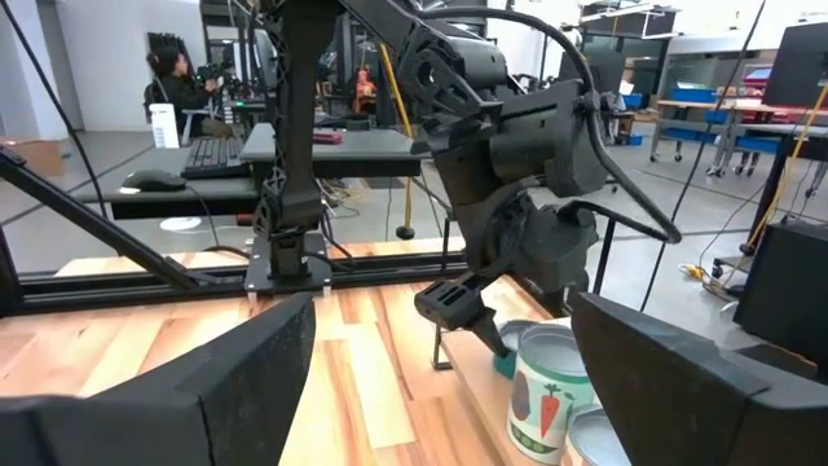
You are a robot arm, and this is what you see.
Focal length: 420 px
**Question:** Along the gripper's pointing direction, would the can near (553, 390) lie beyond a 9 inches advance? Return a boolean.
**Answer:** false

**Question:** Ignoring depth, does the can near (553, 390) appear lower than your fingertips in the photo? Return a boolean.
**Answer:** true

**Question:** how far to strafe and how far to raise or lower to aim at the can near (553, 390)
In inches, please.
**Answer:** right: 3.4 inches; down: 5.8 inches

